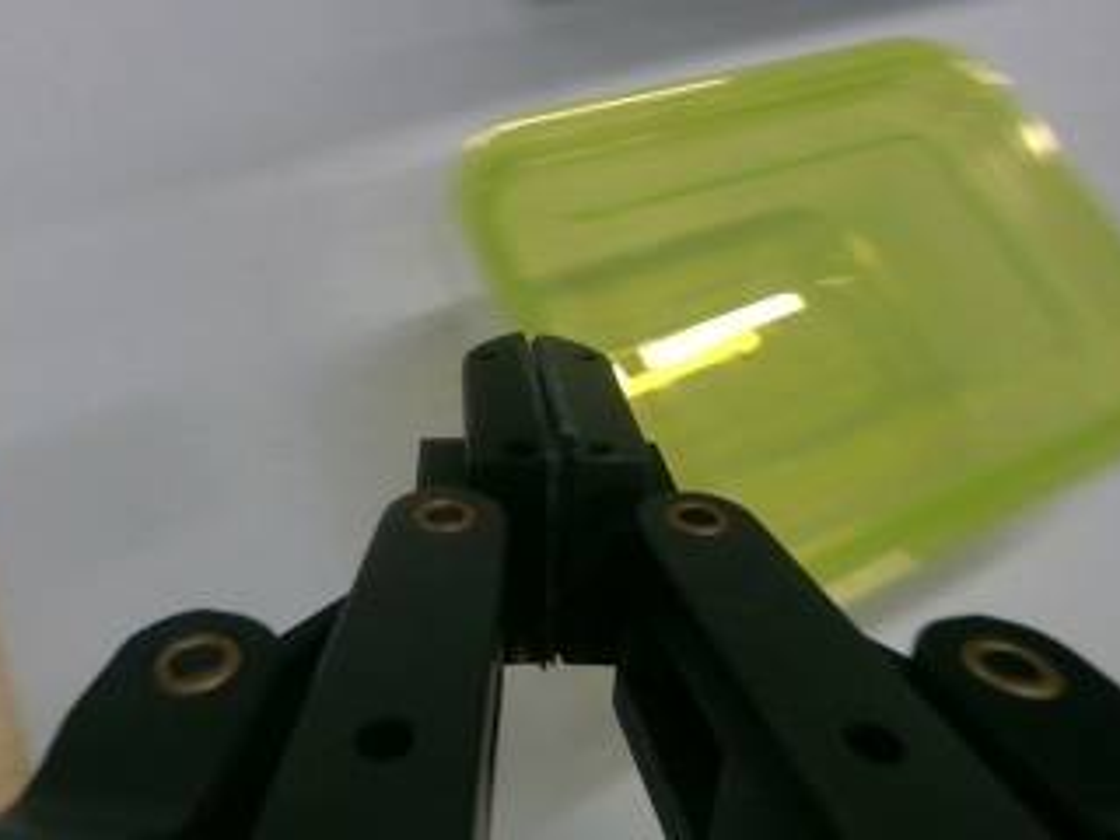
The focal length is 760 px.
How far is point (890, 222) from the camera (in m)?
0.237
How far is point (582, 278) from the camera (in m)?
0.207
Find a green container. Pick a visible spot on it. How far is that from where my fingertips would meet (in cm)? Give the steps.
Where the fingertips would meet: at (509, 387), depth ≈ 10.8 cm
Green container: at (806, 229), depth ≈ 23.0 cm
Ahead = object depth - fingertip depth = 23.0 - 10.8 = 12.2 cm
Right of the fingertips ≈ 9.6 cm
Down from the fingertips ≈ -5.3 cm
Total distance = √(ahead² + right² + down²) = √(12.2² + 9.6² + (-5.3)²) = 16.4 cm
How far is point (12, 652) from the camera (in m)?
0.145
